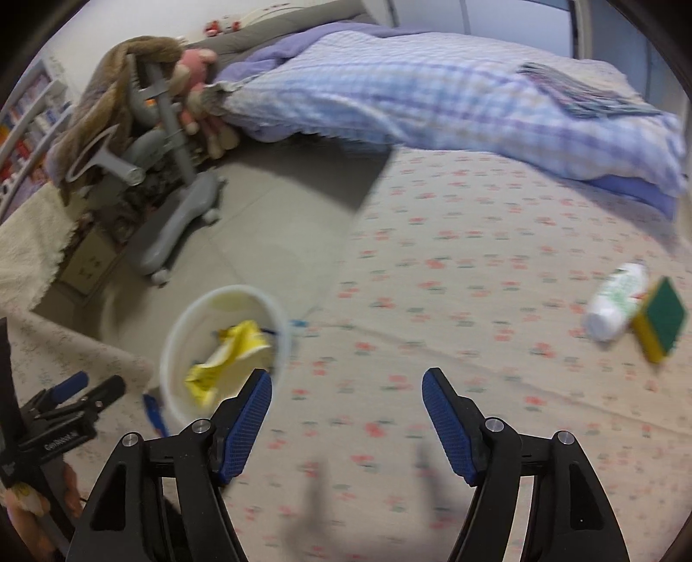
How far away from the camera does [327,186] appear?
87.3cm

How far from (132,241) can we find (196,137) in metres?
0.727

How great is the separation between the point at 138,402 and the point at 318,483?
0.646 metres

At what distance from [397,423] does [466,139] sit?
0.424 meters

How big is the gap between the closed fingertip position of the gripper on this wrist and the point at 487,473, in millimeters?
84

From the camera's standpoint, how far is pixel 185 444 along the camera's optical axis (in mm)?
62

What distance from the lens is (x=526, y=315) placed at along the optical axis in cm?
19.3

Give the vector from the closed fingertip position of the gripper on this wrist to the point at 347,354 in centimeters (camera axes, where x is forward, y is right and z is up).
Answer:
(9.5, -0.1, -0.6)

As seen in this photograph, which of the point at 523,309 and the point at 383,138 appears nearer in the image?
the point at 523,309

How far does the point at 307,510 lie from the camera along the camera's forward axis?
161 mm

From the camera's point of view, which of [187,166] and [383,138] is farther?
[187,166]

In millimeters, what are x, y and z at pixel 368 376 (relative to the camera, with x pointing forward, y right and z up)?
(208, 16, -57)

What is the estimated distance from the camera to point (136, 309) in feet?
2.770

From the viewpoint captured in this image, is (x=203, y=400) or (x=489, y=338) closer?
(x=489, y=338)

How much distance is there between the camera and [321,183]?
0.893m

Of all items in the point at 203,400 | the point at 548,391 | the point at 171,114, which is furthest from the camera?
the point at 171,114

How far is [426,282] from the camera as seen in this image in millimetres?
235

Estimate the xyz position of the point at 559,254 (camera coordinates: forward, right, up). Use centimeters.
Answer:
(21.0, 21.9, 5.2)

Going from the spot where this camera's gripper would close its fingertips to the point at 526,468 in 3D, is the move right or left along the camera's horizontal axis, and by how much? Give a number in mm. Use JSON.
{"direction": "right", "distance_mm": 54}

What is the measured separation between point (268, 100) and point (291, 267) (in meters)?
0.616

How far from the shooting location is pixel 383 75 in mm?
401

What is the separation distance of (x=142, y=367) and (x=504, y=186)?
0.796 m

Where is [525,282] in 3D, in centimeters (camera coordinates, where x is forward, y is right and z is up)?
(20.8, 16.4, 2.0)

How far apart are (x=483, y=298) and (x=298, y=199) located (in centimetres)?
80.8

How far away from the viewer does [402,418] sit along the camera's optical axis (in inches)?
7.19

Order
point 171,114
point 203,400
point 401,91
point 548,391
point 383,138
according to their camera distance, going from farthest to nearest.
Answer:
1. point 171,114
2. point 383,138
3. point 401,91
4. point 203,400
5. point 548,391

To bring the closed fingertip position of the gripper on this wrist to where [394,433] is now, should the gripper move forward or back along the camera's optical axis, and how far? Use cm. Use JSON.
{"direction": "forward", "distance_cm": 4.9}
